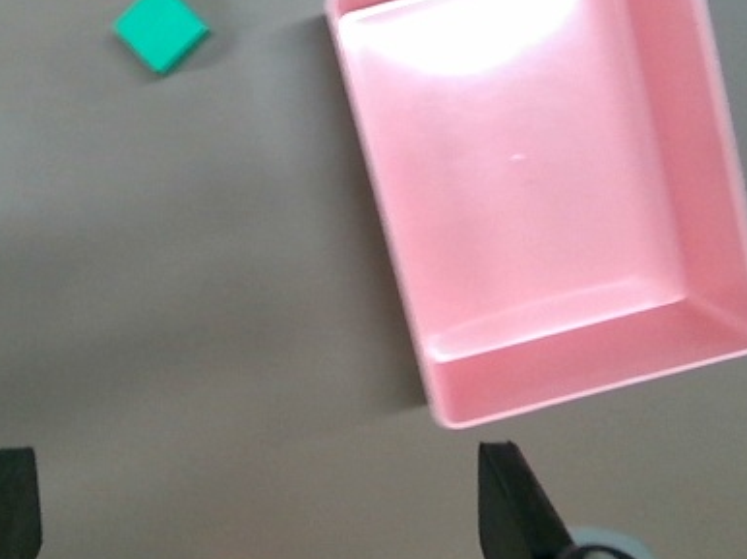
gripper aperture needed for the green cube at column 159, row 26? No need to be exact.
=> approx. 5 cm
